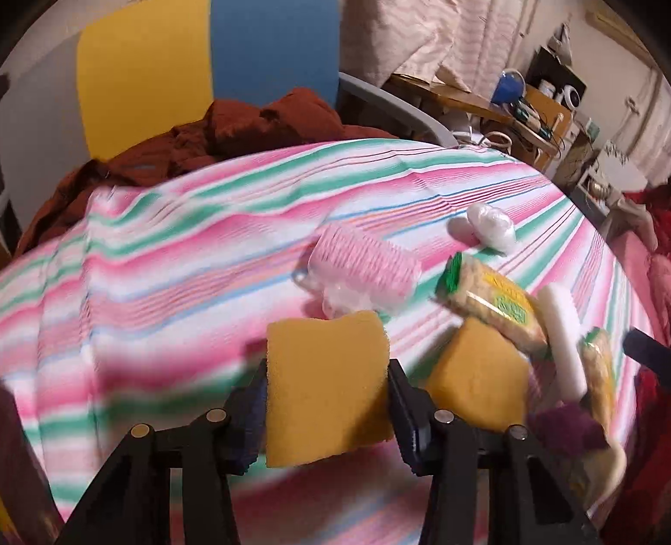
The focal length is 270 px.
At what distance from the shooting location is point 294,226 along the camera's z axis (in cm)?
20.0

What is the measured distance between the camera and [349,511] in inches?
3.64

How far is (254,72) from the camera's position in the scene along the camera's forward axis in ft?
1.773

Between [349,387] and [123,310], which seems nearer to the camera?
[349,387]

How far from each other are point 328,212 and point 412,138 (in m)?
0.451

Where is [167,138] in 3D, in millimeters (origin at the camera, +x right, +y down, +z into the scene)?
(-397, -334, 489)

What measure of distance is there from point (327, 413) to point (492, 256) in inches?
8.54

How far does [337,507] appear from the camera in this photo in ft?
0.308

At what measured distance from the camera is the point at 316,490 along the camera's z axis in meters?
0.098

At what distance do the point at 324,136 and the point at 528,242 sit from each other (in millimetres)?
271

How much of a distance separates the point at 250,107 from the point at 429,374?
58.1cm

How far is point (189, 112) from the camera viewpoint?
1.723 ft

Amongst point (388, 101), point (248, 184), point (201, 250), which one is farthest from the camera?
point (388, 101)

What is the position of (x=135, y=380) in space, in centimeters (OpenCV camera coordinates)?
(-11.2, 5.8, 10.8)

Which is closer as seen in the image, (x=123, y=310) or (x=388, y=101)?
(x=123, y=310)

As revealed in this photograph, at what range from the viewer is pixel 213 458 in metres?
0.052

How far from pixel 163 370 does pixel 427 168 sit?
32.4 centimetres

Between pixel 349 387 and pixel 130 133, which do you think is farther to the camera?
pixel 130 133

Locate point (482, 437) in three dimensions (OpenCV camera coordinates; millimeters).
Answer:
(48, 52, 64)

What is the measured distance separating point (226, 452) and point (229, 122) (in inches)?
19.91

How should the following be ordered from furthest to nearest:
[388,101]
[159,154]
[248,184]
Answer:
1. [388,101]
2. [159,154]
3. [248,184]

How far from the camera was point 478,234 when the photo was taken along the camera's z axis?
220mm

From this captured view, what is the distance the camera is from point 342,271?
0.509 ft
